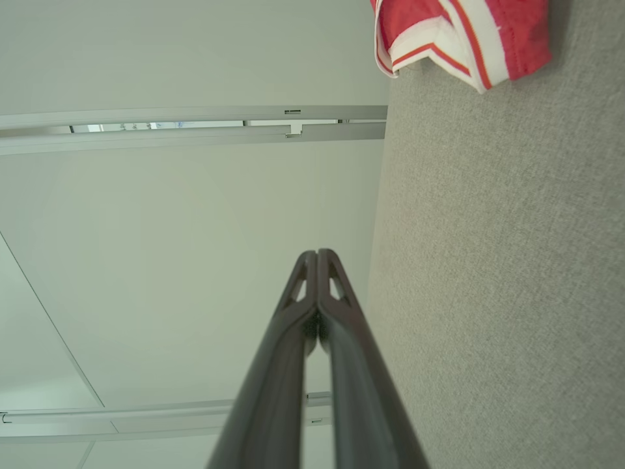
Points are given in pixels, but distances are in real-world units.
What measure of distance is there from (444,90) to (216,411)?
1.33 meters

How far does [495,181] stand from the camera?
0.20 metres

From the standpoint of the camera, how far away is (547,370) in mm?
169

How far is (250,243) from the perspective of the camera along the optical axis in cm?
86.0

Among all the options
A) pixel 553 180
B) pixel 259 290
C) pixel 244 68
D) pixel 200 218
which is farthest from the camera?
pixel 259 290

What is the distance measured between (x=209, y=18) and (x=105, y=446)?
1.57 m

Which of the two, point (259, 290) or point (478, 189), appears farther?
point (259, 290)

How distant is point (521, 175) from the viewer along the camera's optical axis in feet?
0.58

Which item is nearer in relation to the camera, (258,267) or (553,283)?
(553,283)

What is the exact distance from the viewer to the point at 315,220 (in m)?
0.84

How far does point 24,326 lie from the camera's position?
945 millimetres

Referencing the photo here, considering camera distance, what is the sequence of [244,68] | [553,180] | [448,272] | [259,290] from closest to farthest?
[553,180]
[448,272]
[244,68]
[259,290]

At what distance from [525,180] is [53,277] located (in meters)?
1.10

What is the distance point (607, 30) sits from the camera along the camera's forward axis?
0.408ft

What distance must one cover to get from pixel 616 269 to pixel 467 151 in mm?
117

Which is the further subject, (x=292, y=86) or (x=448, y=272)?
(x=292, y=86)

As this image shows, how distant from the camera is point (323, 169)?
773 millimetres

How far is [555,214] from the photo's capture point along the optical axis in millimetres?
157

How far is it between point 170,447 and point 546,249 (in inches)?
58.65

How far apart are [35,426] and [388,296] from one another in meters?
1.58

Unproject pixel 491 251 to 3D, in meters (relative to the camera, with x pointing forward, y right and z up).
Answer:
(0.205, 0.113, -0.011)

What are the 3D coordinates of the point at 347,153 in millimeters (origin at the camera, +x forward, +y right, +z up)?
(758, 83, 191)

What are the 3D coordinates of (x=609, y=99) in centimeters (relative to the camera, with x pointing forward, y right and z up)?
(12.7, 12.0, 5.5)
